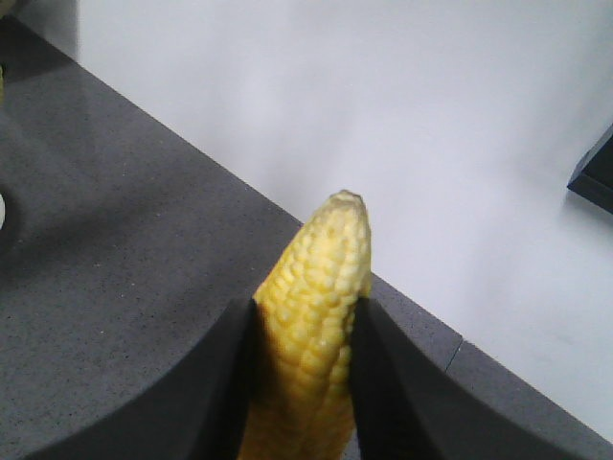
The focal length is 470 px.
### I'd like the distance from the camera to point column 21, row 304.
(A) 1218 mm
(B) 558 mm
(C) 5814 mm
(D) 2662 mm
(B)

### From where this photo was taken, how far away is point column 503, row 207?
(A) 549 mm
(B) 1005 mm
(A)

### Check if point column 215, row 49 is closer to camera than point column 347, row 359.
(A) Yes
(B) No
(B)

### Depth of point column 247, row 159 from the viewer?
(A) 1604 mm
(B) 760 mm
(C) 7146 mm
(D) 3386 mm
(B)

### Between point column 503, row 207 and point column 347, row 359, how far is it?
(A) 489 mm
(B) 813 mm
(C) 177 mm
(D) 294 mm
(A)

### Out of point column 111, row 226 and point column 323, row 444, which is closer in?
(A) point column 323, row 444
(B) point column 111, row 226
(A)

